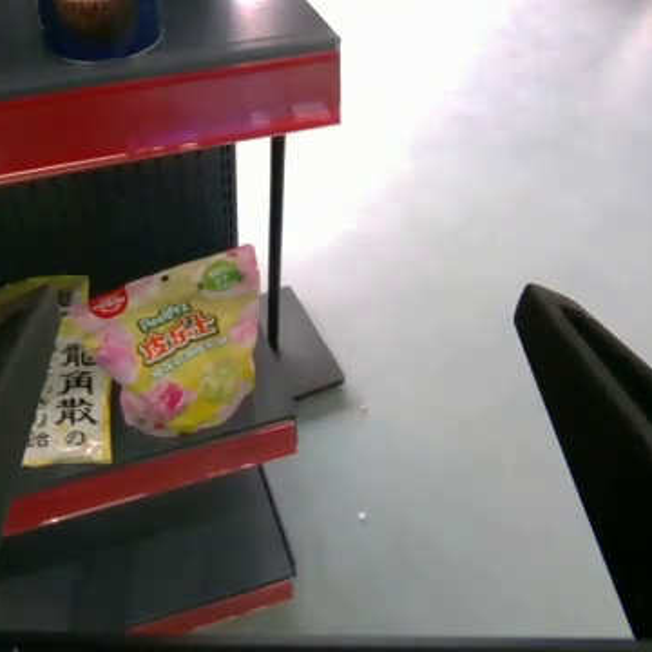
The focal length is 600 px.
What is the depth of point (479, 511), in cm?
116.5
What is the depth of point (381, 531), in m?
1.14
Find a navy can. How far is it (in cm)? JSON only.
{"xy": [98, 29], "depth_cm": 29.9}
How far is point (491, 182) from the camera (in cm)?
171.5
